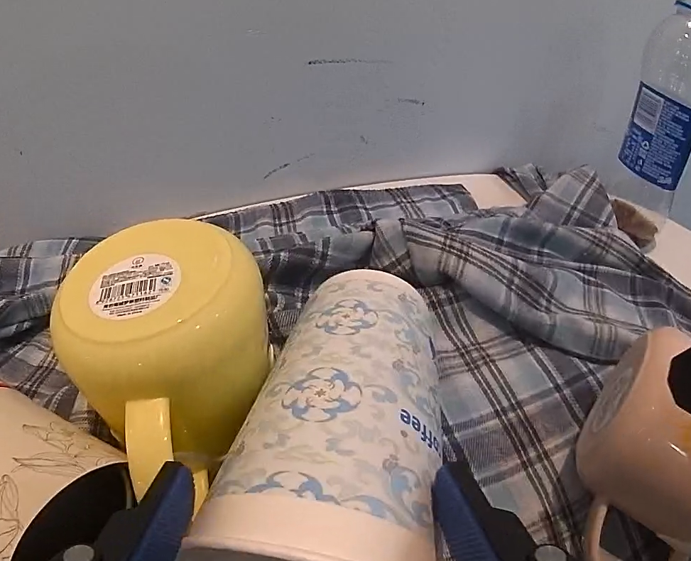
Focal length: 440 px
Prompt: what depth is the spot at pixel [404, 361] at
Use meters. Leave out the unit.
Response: 0.148

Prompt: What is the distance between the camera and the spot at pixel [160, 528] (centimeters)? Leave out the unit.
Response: 7.6

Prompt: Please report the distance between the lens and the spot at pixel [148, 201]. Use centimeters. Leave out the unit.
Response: 30.8

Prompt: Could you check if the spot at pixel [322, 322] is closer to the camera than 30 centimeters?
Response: yes

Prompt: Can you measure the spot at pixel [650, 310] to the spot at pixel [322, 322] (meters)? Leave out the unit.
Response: 0.237

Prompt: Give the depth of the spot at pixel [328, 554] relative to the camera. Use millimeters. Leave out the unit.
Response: 80

